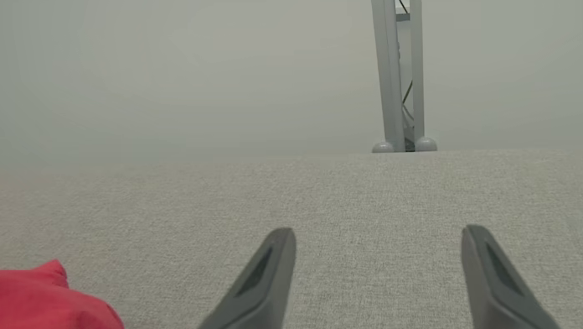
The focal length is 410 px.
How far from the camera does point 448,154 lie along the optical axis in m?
0.402

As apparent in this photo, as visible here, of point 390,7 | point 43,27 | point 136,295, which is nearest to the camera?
point 136,295

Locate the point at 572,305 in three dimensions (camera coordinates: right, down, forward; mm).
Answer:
(158, 80, 204)

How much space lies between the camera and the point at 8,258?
0.371m

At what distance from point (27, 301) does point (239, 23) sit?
573mm

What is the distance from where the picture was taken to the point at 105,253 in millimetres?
345

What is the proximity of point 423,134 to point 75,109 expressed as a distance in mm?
631

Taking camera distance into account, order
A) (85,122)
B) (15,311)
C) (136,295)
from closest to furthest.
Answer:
(15,311) < (136,295) < (85,122)

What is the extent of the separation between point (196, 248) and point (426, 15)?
0.494 m

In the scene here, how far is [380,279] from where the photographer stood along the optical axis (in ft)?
0.835

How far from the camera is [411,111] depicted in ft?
2.300

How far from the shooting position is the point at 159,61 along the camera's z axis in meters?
0.759

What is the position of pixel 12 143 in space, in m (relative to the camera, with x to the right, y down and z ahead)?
(-0.537, -0.036, 0.921)

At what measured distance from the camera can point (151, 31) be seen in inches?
29.06

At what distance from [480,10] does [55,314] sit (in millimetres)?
624

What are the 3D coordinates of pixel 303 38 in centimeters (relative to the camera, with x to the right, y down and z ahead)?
(2.1, -19.7, 67.9)

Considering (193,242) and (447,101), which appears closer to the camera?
(193,242)

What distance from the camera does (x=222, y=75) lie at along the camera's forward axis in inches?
29.22

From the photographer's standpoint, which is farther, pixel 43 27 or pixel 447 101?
pixel 43 27

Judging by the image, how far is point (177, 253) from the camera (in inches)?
12.82

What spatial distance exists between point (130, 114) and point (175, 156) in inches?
4.08

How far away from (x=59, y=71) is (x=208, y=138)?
0.887 ft

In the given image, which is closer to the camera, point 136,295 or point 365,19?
point 136,295
